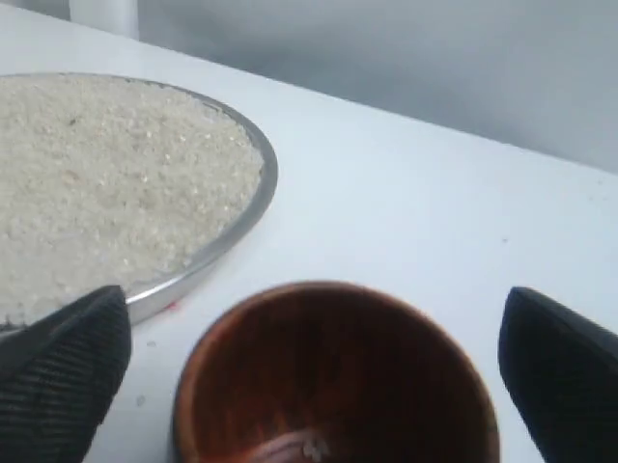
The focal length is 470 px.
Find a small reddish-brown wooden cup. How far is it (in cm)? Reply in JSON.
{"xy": [333, 377], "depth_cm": 13.7}
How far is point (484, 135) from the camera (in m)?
0.448
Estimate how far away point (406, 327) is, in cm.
12.3
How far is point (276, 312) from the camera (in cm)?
12.1
